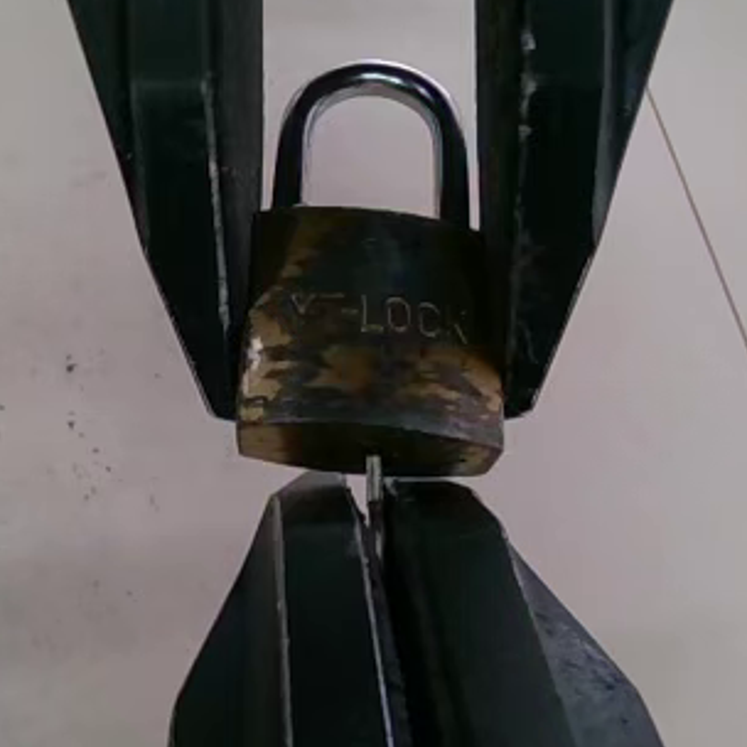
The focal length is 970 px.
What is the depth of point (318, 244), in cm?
8.6
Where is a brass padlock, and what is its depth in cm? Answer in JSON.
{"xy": [369, 362], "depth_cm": 8.3}
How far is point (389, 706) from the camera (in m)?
0.06
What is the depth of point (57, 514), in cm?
15.7
